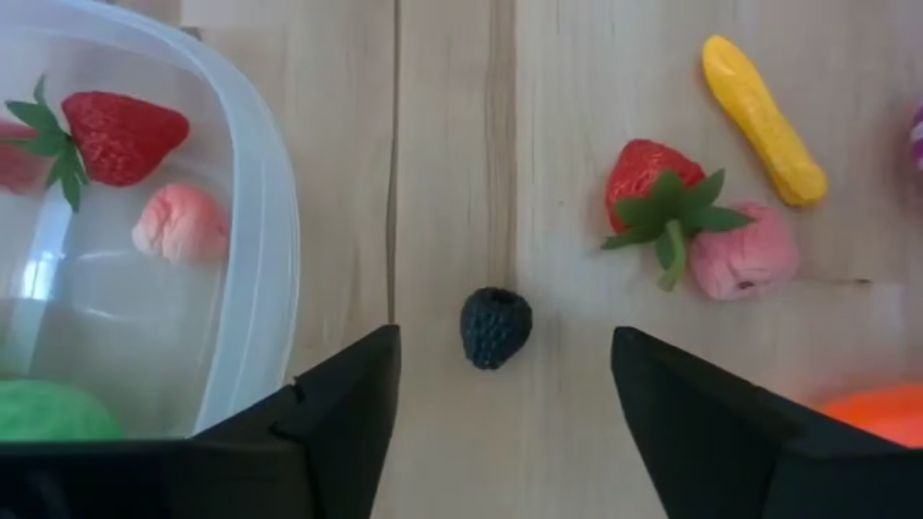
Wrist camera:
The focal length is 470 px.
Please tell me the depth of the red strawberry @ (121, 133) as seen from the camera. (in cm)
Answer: Maybe 14.8 cm.
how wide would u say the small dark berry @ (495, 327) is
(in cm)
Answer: Around 2.2 cm across.
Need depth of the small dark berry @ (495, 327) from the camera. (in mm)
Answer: Roughly 145 mm from the viewpoint.
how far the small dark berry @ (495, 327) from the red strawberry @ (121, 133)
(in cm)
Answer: Close to 13.4 cm.
